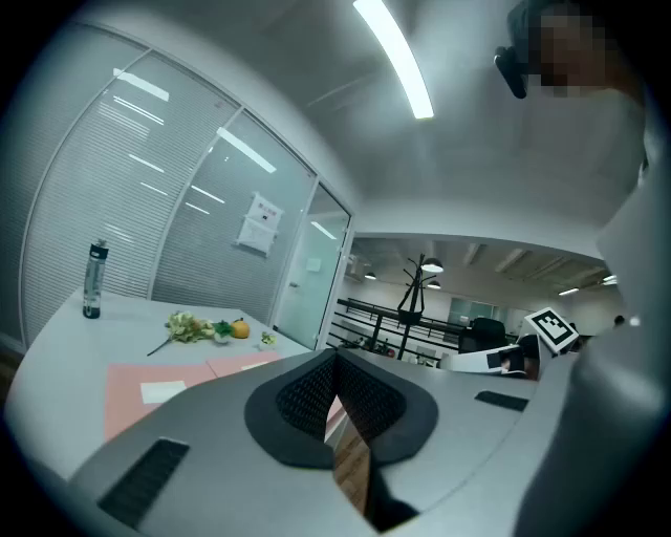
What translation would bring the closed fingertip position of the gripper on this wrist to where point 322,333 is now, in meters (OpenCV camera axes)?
(-0.195, 0.892, 2.192)

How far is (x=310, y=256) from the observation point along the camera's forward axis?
2750 mm

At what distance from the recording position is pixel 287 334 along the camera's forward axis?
8.570 feet

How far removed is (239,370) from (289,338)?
96.99 inches

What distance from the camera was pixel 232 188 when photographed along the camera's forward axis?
1.086 m

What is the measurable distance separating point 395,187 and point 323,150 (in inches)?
53.16

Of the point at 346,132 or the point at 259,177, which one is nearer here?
the point at 259,177

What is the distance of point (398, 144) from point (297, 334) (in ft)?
10.752

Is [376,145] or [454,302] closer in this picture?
[376,145]

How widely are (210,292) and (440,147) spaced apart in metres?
3.101

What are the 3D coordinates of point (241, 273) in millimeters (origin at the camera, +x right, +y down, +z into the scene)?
(-823, 22, 1286)

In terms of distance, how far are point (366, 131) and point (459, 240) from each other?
1.924 meters

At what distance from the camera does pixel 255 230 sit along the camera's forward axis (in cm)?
131.5

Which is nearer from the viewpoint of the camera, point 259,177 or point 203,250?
point 203,250

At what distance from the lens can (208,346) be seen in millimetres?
464

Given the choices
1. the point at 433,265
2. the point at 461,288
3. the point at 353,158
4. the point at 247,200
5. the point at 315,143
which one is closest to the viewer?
the point at 247,200

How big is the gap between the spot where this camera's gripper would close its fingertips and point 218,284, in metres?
1.403

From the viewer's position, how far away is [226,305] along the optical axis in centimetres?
120.4

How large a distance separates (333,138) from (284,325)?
3105mm

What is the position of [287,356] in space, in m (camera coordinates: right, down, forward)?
(-0.206, 0.375, 0.631)

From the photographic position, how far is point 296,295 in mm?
2715

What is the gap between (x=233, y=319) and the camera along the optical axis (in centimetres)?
83.3

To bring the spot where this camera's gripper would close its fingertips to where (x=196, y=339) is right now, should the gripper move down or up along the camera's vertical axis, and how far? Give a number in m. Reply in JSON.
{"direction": "down", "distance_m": 0.207}

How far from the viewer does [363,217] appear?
2.648 metres

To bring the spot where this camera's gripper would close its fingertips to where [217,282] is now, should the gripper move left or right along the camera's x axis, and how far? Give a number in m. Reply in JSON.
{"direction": "left", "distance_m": 0.965}

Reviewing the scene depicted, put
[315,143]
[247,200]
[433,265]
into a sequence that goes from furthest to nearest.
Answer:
[433,265] → [315,143] → [247,200]

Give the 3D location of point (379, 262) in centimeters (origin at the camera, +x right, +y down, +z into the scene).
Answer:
(152.5, -27.4, 533.8)
